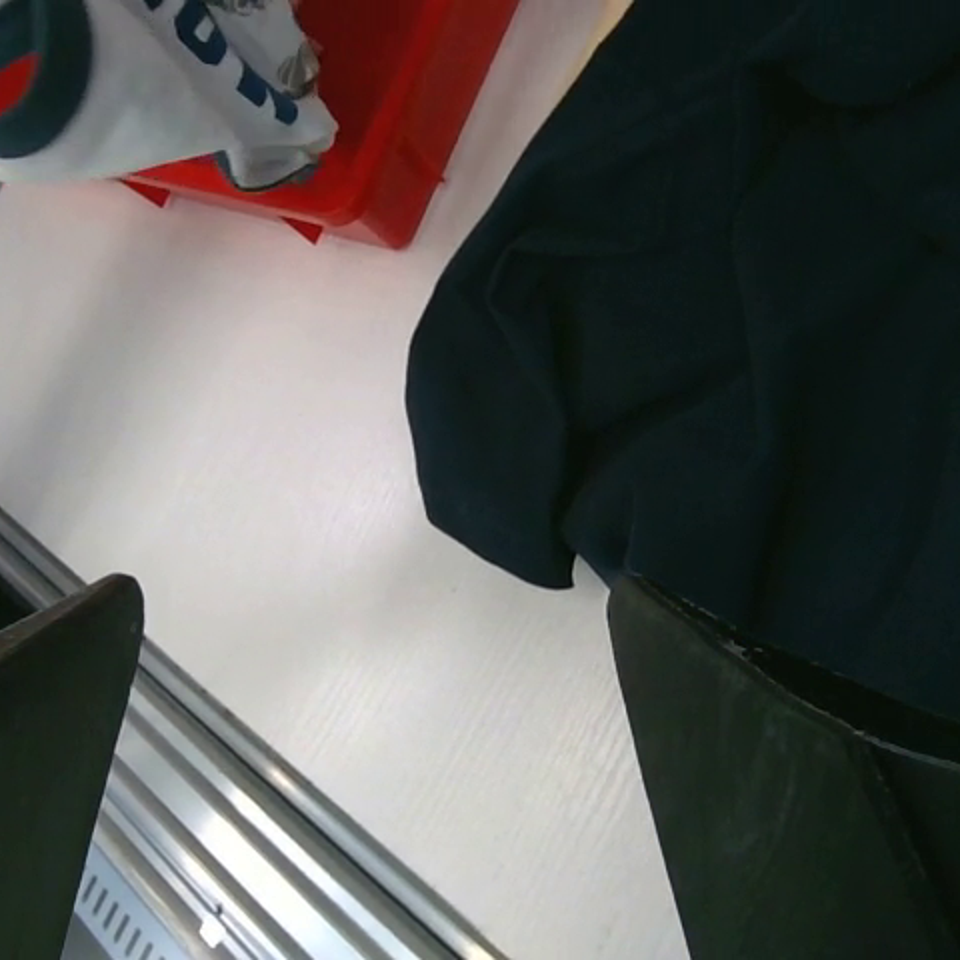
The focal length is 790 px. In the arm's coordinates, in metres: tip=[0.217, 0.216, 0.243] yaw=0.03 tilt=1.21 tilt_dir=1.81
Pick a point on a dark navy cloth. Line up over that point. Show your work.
Dark navy cloth: pixel (725, 345)
Spot straight below the gripper: (624, 661)
Gap right in the image ≈ 0.060 m
Gap up in the image ≈ 0.108 m
Image right, in the arm's axes = (cos(yaw), sin(yaw)) = (cos(0.03), sin(0.03)) = (1.000, 0.030)
Image up, in the arm's axes = (-sin(yaw), cos(yaw)) = (-0.030, 1.000)
Move = gap right × image right + gap up × image up = 0.060 × (1.000, 0.030) + 0.108 × (-0.030, 1.000) = (0.057, 0.110) m
Target = tip + move = (0.217, 0.216) + (0.057, 0.110) = (0.274, 0.326) m
Distance to move = √(0.057² + 0.110²) = 0.124 m
Lined up before moving (within 0.02 m)? 0.124 ≥ 0.02, so no
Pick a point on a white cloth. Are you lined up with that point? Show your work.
White cloth: pixel (183, 69)
Spot straight below the gripper: (624, 661)
Gap right in the image ≈ -0.082 m
Gap up in the image ≈ 0.176 m
Image right, in the arm's axes = (cos(yaw), sin(yaw)) = (cos(0.03), sin(0.03)) = (1.000, 0.030)
Image up, in the arm's axes = (-sin(yaw), cos(yaw)) = (-0.030, 1.000)
Move = gap right × image right + gap up × image up = -0.082 × (1.000, 0.030) + 0.176 × (-0.030, 1.000) = (-0.087, 0.174) m
Target = tip + move = (0.217, 0.216) + (-0.087, 0.174) = (0.130, 0.390) m
Distance to move = √((-0.087)² + 0.174²) = 0.195 m
Lined up (within 0.02 m)? 0.195 ≥ 0.02, so no
